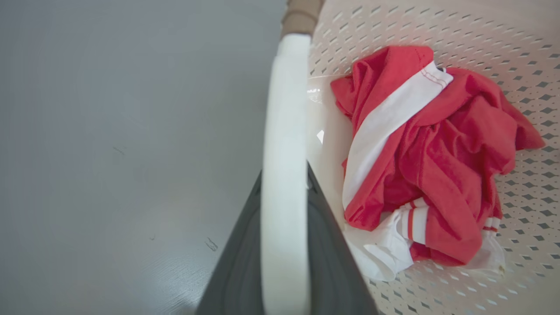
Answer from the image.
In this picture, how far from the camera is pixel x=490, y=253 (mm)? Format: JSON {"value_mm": 170}
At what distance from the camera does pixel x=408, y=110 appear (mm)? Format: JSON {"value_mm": 152}
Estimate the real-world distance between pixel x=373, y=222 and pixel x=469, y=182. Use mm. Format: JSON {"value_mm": 73}
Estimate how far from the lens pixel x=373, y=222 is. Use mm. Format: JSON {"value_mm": 168}
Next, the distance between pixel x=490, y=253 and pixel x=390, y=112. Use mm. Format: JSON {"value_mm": 152}
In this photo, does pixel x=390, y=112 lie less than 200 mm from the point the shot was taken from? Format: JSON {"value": true}
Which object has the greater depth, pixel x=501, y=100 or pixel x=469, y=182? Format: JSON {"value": "pixel x=501, y=100"}
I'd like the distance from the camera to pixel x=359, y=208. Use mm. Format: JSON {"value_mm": 164}
